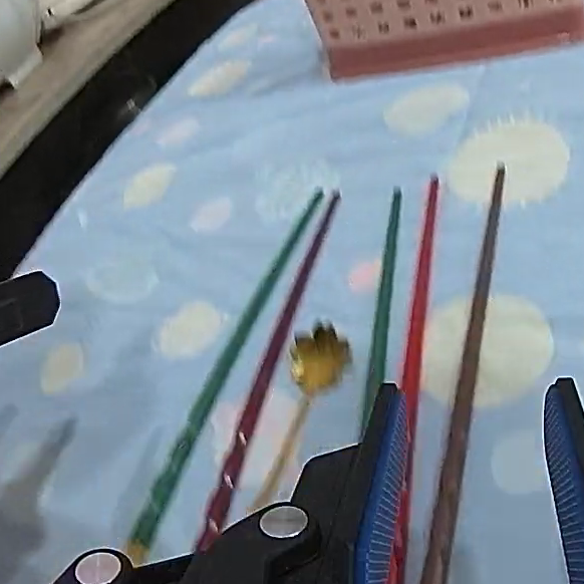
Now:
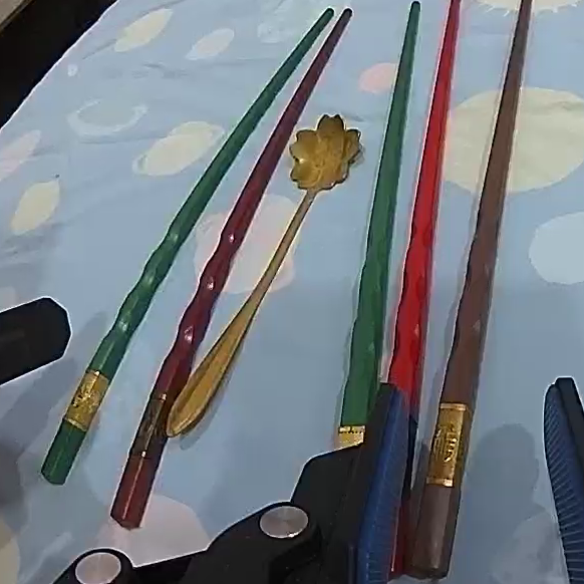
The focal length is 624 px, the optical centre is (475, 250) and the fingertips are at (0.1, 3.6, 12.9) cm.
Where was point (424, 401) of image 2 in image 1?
out of view
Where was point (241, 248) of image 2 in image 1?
[252, 443]
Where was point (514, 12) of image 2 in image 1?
[485, 209]
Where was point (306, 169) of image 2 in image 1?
[304, 374]
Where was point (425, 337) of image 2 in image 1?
[407, 539]
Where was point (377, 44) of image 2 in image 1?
[363, 237]
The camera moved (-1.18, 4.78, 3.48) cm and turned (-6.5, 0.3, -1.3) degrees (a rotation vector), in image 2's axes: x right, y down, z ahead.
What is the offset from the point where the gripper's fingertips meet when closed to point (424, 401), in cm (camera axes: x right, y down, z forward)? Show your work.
Same point in image 1: out of view, so can't triangulate
Estimated depth ≈ 14.8 cm
Right of the camera = (x − centre x) × depth ÷ focal length = (424 − 475) × 14.8 ÷ 624 = -1.2 cm
Down from the camera = (y − centre y) × depth ÷ focal length = (401 − 250) × 14.8 ÷ 624 = 3.6 cm
From the fingertips = (right, down, depth) − fingertips = (-1.2, 3.6, 14.8) − (0.1, 3.6, 12.9) = (-1.3, 0.0, 1.9) cm
Between the fingers? no
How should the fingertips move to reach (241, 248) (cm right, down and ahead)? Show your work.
Same point in image 1: (252, 443)
Lens distortion: too large to triangulate
Estimated depth ≈ 19.6 cm
Right of the camera ≈ -7.7 cm
Down from the camera ≈ -0.1 cm
From the fingertips = (right, down, depth) − fingertips = (-7.7, -0.1, 19.6) − (0.1, 3.6, 12.9) = (-7.8, -3.7, 6.7) cm
Between the fingers? no
